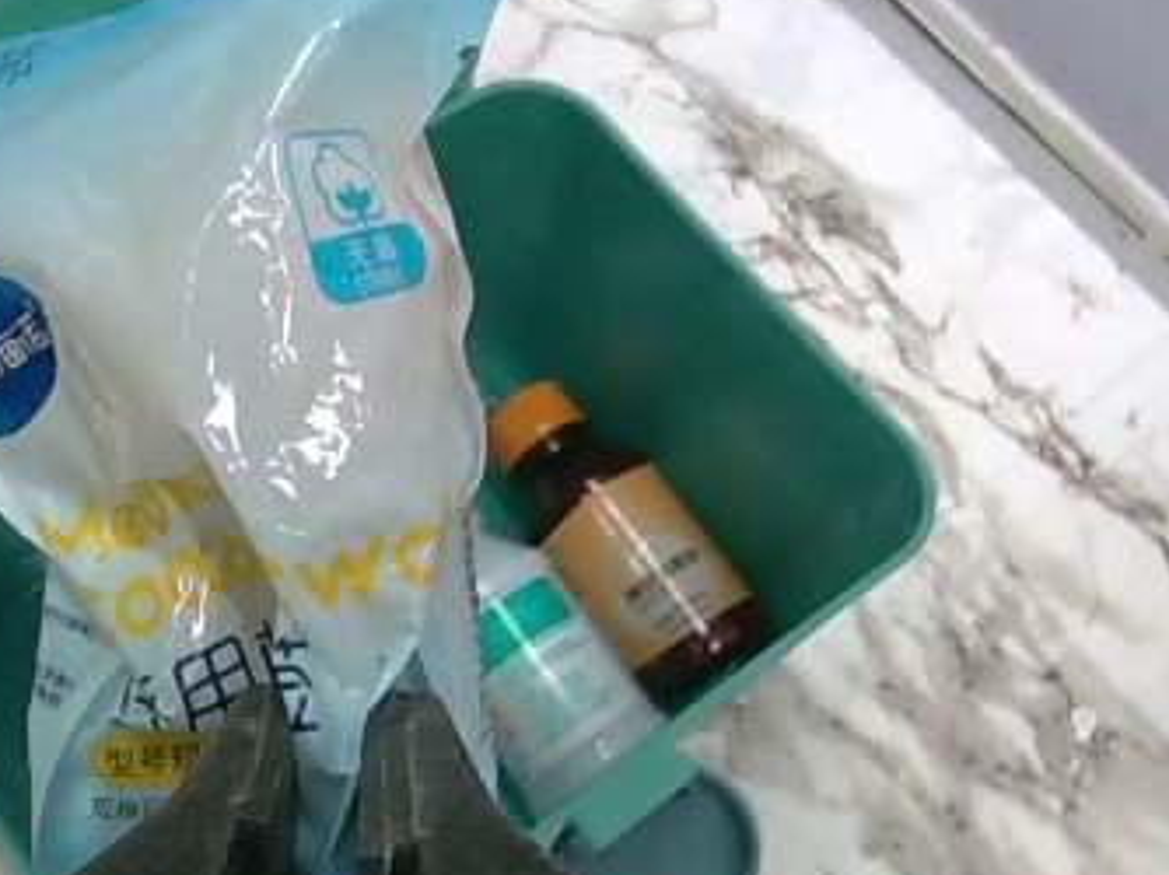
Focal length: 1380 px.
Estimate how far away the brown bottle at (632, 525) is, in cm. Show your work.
Real span: about 3.9 cm
Edge pixels: (564, 576), (673, 495)
Span in the image = sqrt((673 - 564)^2 + (576 - 495)^2) = 136 px
Distance from the camera = focal length * real span / span in the image = 1380 * 3.9 / 136 = 39.6 cm
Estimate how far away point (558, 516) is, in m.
0.395
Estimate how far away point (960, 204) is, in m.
0.504
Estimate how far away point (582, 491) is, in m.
0.393
